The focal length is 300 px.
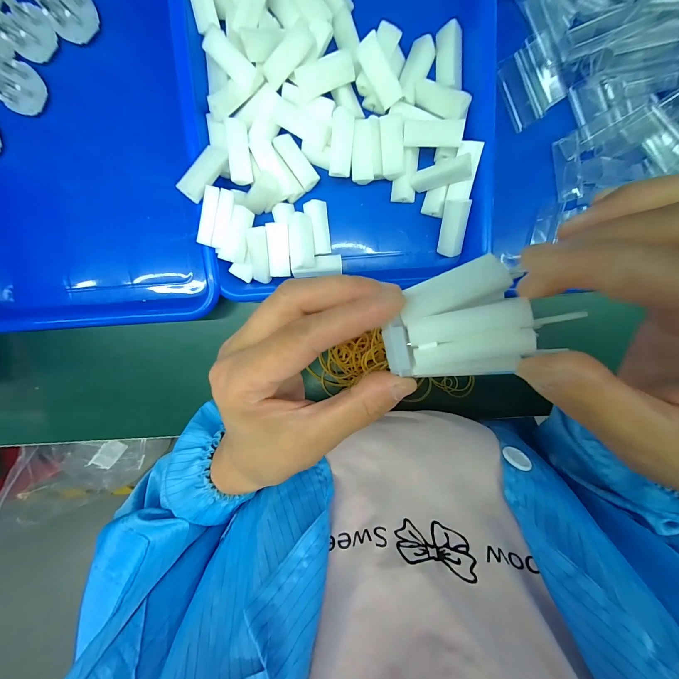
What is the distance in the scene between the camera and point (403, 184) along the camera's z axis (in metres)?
0.259

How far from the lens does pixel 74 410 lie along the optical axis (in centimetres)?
34.9

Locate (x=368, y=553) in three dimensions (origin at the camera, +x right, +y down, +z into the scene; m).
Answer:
(0.016, 0.120, 0.167)

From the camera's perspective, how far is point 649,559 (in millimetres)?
190

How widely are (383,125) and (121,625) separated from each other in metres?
0.390

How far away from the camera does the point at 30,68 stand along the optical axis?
0.251 metres

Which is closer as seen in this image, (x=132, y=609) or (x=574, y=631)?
(x=574, y=631)

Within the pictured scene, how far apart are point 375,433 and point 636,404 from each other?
16.2 cm

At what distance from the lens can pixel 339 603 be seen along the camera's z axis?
153 mm

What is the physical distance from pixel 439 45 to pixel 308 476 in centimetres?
35.6

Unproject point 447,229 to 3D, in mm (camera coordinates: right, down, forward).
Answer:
(94, -95, 259)

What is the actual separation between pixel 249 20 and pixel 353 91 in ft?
0.312

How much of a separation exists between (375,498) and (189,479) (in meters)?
0.128

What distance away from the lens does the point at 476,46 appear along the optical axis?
0.236m

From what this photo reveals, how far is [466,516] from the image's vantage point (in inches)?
7.39

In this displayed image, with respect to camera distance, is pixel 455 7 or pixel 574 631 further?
pixel 455 7

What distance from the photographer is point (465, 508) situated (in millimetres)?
192

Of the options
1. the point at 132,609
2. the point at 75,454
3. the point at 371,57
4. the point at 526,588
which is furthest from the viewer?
the point at 75,454

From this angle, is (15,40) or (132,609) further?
(15,40)

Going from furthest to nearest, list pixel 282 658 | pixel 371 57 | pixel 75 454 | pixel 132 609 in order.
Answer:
pixel 75 454 > pixel 371 57 > pixel 132 609 > pixel 282 658

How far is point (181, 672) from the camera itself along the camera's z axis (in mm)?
147

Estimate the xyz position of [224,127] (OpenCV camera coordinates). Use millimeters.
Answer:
(-93, -171, 240)

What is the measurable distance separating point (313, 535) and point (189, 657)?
81 millimetres
